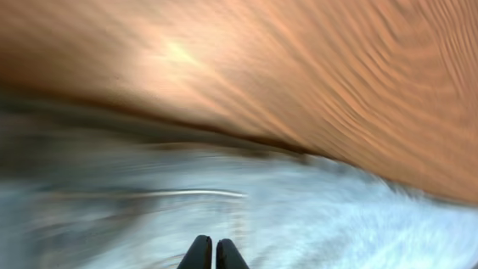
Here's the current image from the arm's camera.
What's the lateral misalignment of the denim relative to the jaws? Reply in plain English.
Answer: Taken left-right from the claw, the denim is located 0.073 m left.
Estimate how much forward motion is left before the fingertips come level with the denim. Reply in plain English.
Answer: The gripper's remaining advance to be level with the denim is 0.058 m.
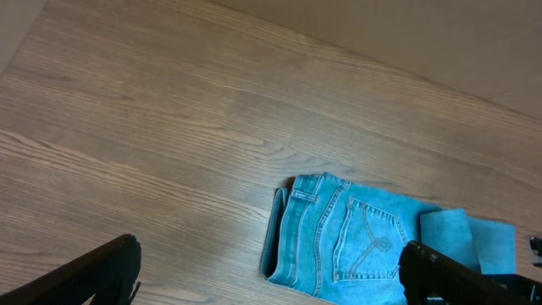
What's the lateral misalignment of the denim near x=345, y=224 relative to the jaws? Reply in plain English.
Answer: Taken left-right from the claw, the denim near x=345, y=224 is located 0.130 m right.
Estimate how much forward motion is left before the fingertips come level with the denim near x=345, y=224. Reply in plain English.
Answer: The gripper's remaining advance to be level with the denim near x=345, y=224 is 0.315 m.
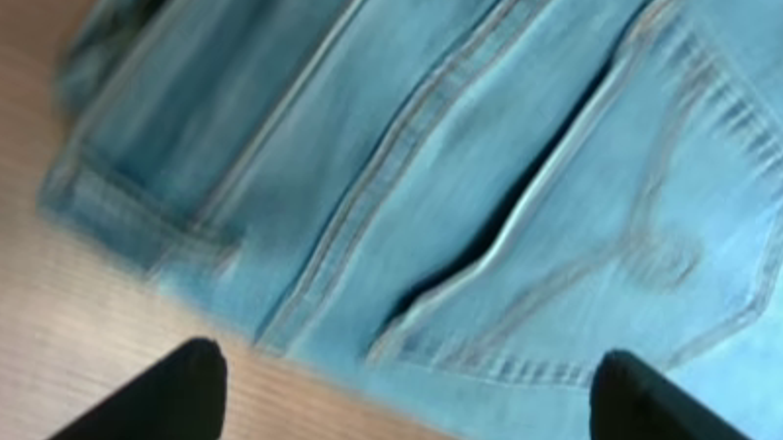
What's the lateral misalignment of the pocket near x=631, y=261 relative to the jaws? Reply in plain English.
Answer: Taken left-right from the claw, the pocket near x=631, y=261 is located 0.086 m right.
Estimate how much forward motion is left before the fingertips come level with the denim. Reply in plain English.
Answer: The gripper's remaining advance to be level with the denim is 0.130 m.
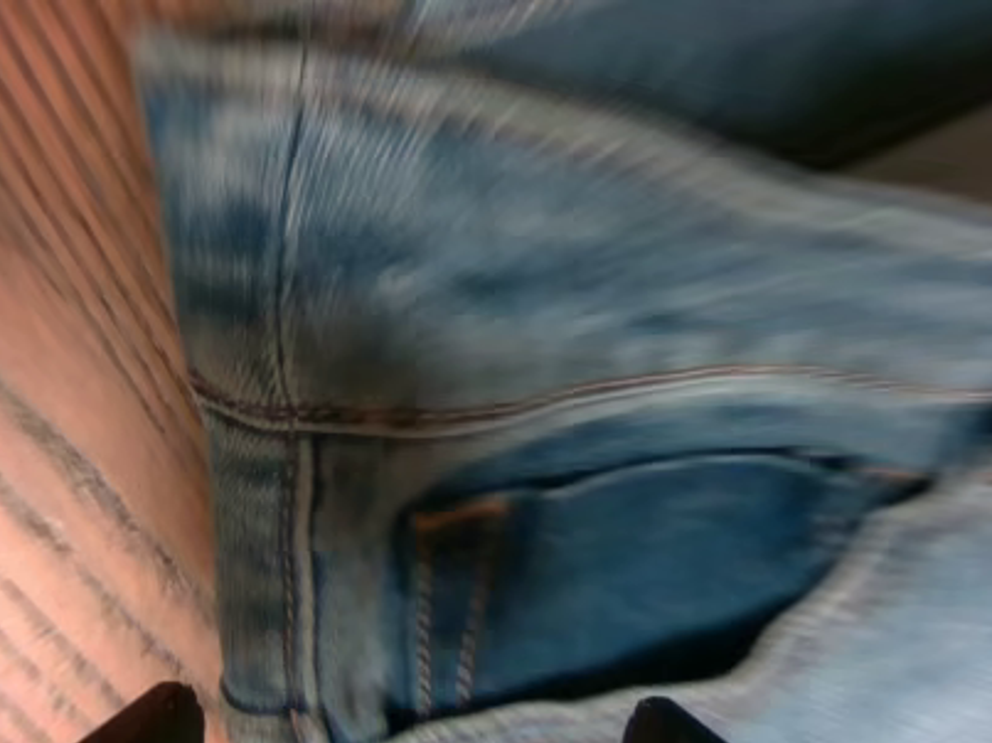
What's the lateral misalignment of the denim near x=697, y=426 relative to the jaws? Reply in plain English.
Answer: Taken left-right from the claw, the denim near x=697, y=426 is located 0.040 m right.
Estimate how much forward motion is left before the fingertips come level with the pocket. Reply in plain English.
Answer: The gripper's remaining advance to be level with the pocket is 0.027 m.
